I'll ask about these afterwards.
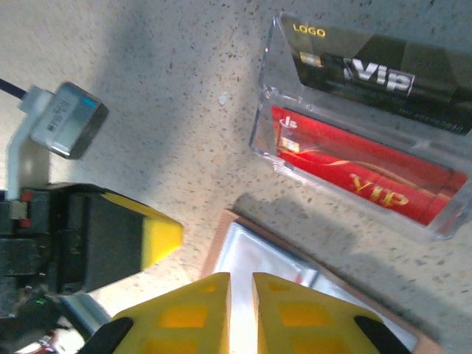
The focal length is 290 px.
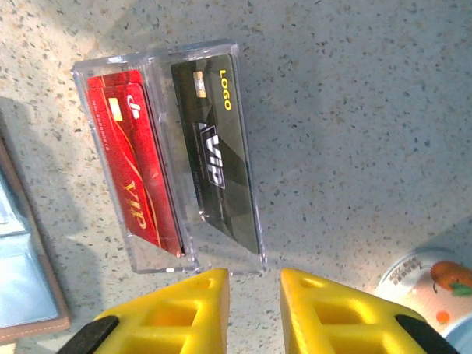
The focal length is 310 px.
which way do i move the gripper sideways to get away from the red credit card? right
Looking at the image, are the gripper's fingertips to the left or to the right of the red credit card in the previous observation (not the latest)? left
